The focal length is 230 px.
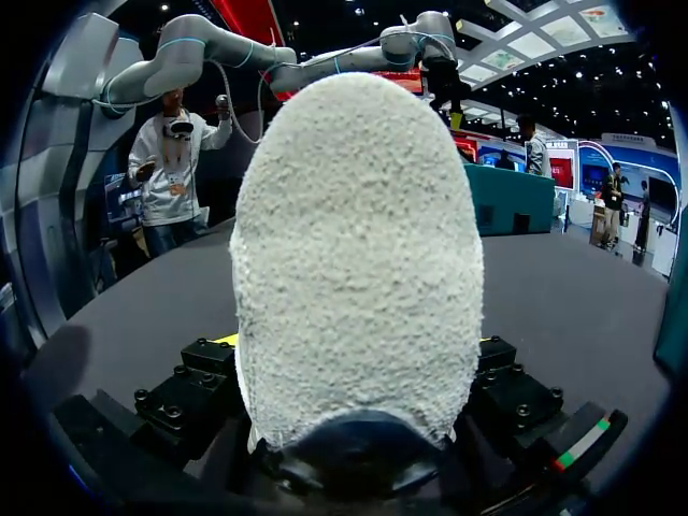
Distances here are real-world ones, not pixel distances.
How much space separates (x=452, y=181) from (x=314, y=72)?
0.734 m

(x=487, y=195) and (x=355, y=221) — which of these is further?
(x=487, y=195)

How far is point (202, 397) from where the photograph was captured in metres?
0.046

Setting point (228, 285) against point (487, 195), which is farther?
point (487, 195)

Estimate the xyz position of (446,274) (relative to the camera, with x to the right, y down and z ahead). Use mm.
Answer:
(22, 6, 47)

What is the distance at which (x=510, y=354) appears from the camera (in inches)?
2.54

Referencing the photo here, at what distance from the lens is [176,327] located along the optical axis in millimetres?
150

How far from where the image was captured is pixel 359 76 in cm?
5.0

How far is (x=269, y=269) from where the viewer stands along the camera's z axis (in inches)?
1.92

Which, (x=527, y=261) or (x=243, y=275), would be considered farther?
(x=527, y=261)

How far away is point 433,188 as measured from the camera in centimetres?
4.7

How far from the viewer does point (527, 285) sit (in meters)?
0.201

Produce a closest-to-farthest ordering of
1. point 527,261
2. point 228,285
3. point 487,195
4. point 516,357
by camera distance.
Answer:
point 516,357 < point 228,285 < point 527,261 < point 487,195

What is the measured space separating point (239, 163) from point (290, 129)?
112.36 inches

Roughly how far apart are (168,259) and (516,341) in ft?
1.630

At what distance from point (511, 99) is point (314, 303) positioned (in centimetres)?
714.7

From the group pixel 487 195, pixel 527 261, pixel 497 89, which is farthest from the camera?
pixel 497 89

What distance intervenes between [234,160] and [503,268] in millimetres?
2851

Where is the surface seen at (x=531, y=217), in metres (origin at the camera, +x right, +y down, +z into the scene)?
(0.421, -0.069, 0.400)

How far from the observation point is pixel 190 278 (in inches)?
9.75

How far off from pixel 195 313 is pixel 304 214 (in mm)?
199

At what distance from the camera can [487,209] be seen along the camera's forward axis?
0.383 metres

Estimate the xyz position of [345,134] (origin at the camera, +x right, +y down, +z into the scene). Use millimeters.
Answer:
(-1, -25, 47)
